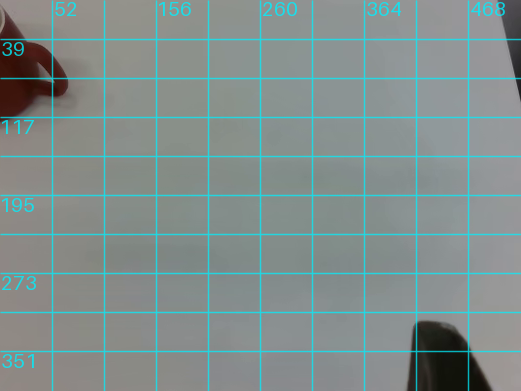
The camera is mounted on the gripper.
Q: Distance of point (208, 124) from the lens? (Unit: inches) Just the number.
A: 22.7
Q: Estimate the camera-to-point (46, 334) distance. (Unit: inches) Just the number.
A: 18.8
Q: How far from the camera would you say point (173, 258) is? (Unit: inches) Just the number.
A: 20.0
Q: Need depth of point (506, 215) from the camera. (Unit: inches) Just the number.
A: 20.5
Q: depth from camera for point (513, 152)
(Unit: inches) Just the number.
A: 21.7
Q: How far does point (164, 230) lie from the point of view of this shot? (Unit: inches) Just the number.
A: 20.5
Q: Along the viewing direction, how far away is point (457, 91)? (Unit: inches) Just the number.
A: 23.2
